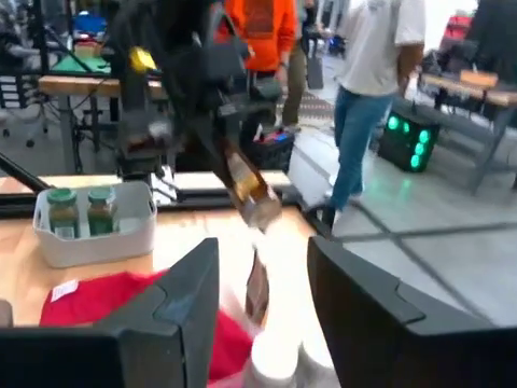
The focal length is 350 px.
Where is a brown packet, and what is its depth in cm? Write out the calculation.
Pixel: (257, 280)
Edge pixels: (255, 323), (260, 260)
Apparent size = √((260 − 255)² + (323 − 260)²) = 63 px
Physical size ≈ 8.5 cm
Distance = focal length × physical size ÷ apparent size = 350 × 8.5 ÷ 63 = 47.2 cm
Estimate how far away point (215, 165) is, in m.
0.360
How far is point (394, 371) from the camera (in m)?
0.061
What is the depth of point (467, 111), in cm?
409.5
